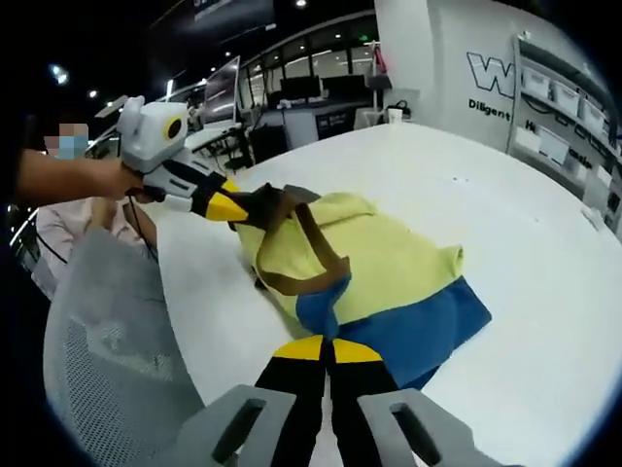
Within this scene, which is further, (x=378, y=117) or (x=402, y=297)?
(x=378, y=117)

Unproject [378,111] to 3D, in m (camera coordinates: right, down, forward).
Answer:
(0.662, -1.548, 2.002)

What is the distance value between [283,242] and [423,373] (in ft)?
0.638

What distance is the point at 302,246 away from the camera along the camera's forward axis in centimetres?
23.1

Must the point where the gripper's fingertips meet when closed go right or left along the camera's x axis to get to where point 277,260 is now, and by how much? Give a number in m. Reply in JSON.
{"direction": "left", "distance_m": 0.062}

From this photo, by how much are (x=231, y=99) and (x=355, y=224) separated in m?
0.579

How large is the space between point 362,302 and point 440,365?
10.4cm

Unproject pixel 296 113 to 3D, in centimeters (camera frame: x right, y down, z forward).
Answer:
(-27.8, -141.5, 191.9)

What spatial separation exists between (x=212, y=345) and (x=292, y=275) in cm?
12.3

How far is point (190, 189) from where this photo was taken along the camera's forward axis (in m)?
0.183

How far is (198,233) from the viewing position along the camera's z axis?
34.2cm

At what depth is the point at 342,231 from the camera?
0.259 meters

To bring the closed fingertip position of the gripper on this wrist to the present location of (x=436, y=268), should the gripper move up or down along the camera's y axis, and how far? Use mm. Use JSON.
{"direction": "up", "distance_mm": 28}

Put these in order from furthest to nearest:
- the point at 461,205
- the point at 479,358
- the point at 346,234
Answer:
the point at 461,205, the point at 346,234, the point at 479,358

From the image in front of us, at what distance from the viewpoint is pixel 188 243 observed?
323mm

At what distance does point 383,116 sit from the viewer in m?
1.957

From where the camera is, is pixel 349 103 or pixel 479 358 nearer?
pixel 479 358

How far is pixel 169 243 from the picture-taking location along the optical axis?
33.2 centimetres

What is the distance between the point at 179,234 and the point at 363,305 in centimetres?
37.9

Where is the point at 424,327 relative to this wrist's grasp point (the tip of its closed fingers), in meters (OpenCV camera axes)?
(0.076, 0.017, 0.023)

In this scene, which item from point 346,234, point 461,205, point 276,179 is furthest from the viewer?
point 276,179

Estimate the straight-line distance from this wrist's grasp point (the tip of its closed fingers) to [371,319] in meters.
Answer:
0.055

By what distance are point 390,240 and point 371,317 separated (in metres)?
0.101

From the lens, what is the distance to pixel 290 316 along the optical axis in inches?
8.12

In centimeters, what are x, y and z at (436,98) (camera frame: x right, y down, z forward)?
(131.3, -165.2, 165.2)

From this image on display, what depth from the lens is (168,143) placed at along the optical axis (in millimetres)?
154
